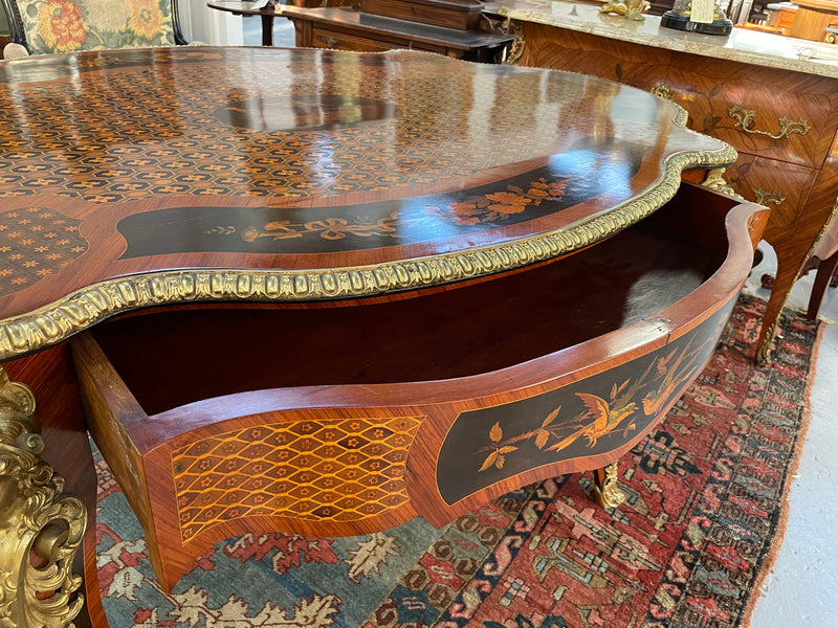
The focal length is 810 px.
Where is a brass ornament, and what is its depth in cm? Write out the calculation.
Position in the image: (749, 122)
Endpoints: (727, 113), (807, 131)
Apparent size = √((807 − 727)² + (131 − 113)²) = 82 px
Physical size ≈ 14.5 cm
Distance from the camera = focal length × physical size / apparent size = 810 × 14.5 / 82 = 143.2 cm
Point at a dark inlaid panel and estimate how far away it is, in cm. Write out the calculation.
Position in the image: (573, 416)
Endpoints: (437, 478), (732, 307)
Apparent size = √((732 − 437)² + (478 − 307)²) = 341 px
Physical size ≈ 31.1 cm
Distance from the camera = focal length × physical size / apparent size = 810 × 31.1 / 341 = 73.9 cm
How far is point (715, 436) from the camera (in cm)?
138.0
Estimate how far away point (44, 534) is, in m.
0.698
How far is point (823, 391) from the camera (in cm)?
154.1
